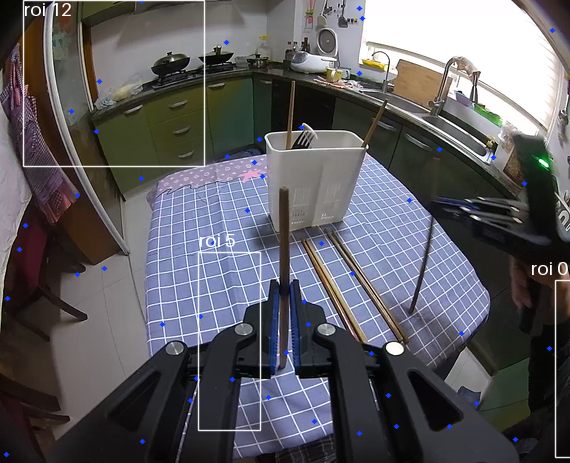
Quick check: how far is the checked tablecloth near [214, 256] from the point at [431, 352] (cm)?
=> ~37.4 centimeters.
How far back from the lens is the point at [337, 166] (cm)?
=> ~29.4 centimeters.
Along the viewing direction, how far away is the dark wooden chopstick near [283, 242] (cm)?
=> ~11.7 centimeters.
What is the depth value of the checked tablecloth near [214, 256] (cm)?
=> ~34.0 centimeters.
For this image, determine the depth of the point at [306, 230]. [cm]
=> ~38.4 centimeters.
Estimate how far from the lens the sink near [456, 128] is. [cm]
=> ~79.9 centimeters.
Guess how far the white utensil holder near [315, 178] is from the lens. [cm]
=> ~30.4 centimeters.
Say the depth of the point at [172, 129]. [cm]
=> ~136.6 centimeters.
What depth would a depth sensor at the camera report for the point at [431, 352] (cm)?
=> ~23.4 centimeters.
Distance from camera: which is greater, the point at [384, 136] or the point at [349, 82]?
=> The point at [349, 82].
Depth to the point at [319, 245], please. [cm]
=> ~36.3 centimeters.
